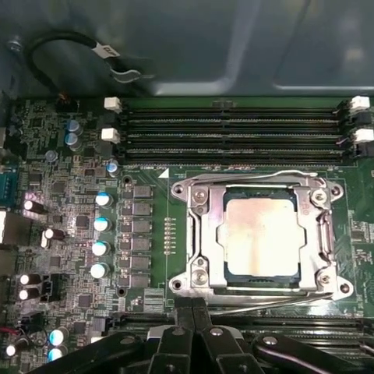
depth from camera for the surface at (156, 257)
around 179 millimetres
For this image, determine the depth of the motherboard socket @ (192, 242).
around 178 millimetres
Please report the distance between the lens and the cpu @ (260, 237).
around 175 millimetres
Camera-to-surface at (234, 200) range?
around 180 millimetres
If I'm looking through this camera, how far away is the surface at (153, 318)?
around 169 millimetres
